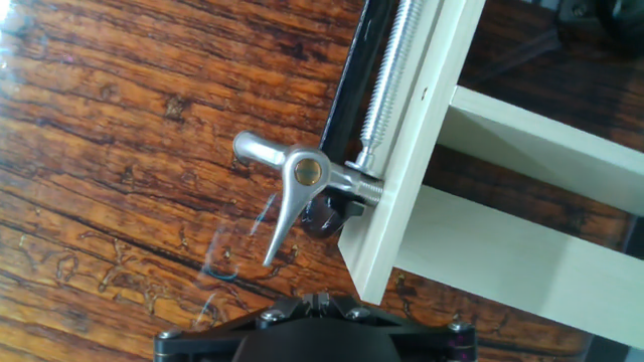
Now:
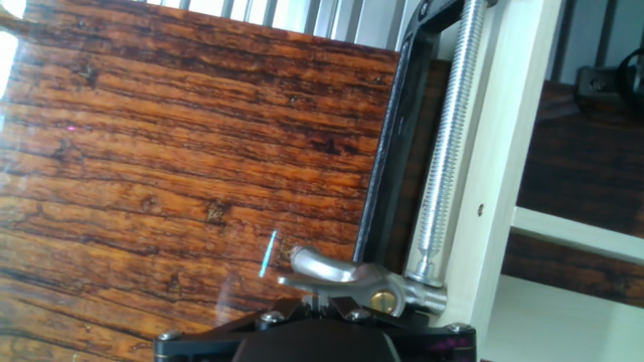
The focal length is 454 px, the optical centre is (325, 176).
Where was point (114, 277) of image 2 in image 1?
[68, 163]
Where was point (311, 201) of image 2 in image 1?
[274, 106]
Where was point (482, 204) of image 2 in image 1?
[426, 88]
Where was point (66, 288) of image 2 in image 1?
[20, 170]
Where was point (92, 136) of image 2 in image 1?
[56, 16]
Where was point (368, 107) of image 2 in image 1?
[341, 12]
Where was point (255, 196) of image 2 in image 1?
[216, 95]
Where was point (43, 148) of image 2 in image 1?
[7, 24]
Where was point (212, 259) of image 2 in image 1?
[168, 155]
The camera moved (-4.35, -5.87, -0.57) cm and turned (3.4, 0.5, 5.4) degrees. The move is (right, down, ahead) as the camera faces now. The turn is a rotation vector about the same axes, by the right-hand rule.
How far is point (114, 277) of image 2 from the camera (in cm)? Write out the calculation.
In image 1: (68, 163)
Lens distortion: small
With the camera's turn undone = (68, 163) rotated by (-3.4, -0.5, -5.4) degrees = (64, 215)
Disparity in y = 215 - 277 = -62 px
Pixels from centre = 215 - 176 = 39 px
Depth = (focal length * move down - pixels from centre * move ahead) / disparity = (454 * (-5.87) - 39 * (-0.57)) / (-62) = (-2664.98 - (-22.23)) / (-62) = -2642.75 / (-62) = 42.6 cm
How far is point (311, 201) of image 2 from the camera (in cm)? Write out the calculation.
In image 1: (274, 106)
Lens distortion: small
With the camera's turn undone = (274, 106) rotated by (-3.4, -0.5, -5.4) degrees = (265, 139)
Disparity in y = 139 - 201 = -62 px
Pixels from centre = 139 - 176 = -37 px
Depth = (focal length * move down - pixels from centre * move ahead) / disparity = (454 * (-5.87) - (-37) * (-0.57)) / (-62) = (-2664.98 - 21.09) / (-62) = -2686.07 / (-62) = 43.3 cm
